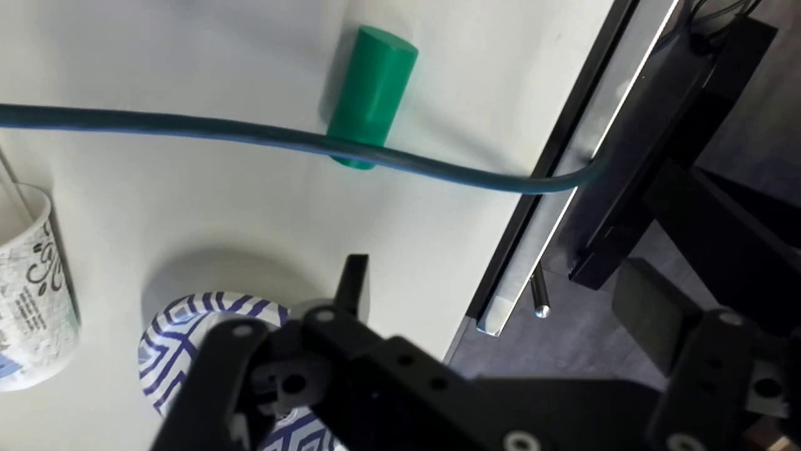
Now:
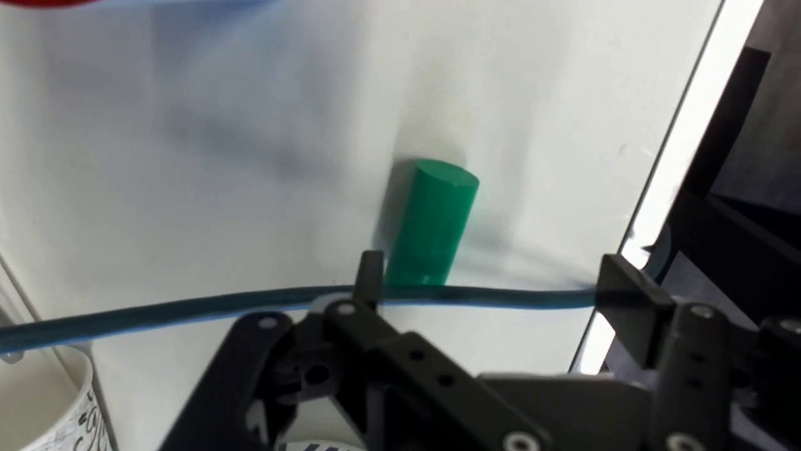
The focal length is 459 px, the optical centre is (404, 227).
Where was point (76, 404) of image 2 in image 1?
[30, 231]
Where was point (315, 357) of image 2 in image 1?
on the gripper
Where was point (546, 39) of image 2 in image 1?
out of view
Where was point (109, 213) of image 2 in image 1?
[70, 53]
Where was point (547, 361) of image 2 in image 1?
[473, 245]
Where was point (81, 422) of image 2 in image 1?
[36, 250]
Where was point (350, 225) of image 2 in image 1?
[299, 89]
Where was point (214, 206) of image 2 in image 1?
[171, 56]
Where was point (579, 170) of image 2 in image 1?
[516, 55]
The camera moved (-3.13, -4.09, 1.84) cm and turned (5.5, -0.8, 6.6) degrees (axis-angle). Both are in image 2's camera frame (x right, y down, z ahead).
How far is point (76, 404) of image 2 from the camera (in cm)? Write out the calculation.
In image 1: (30, 231)
Lens distortion: small
Without the rotation = (30, 231) rotated by (-5.5, 0.8, -6.6) degrees = (42, 318)
Parallax in y = 318 − 404 = -86 px
Pixels from centre = 318 − 227 = 91 px
Depth = (focal length × move down − pixels from centre × move ahead) ÷ parallax = (459 × (-4.09) − 91 × 1.84) ÷ (-86) = (-1877.31 − 167.44) ÷ (-86) = -2044.75 ÷ (-86) = 23.8 cm
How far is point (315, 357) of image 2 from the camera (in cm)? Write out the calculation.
In image 1: it moves with the camera, so can't triangulate
Estimated depth ≈ 11.3 cm
